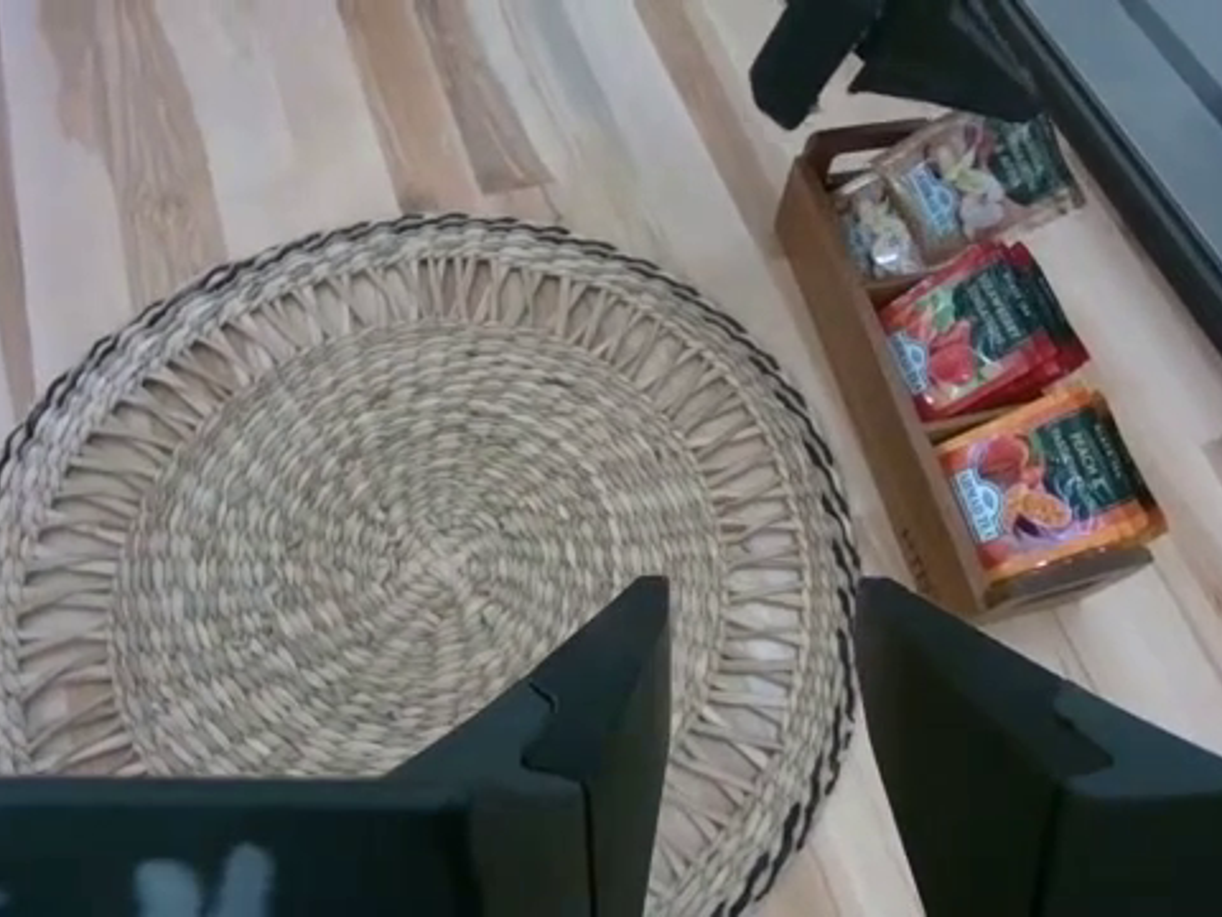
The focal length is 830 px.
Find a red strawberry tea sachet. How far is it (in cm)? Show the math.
Pixel: (983, 345)
Edge pixels: (902, 376), (1052, 295)
Span in pixels = √((1052 - 902)² + (376 - 295)²) = 170 px
Actual span ≈ 7.3 cm
Depth = focal length × actual span / span in pixels = 830 × 7.3 / 170 = 35.6 cm
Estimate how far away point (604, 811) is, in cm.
6.4
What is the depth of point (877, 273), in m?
0.399
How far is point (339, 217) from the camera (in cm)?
42.5
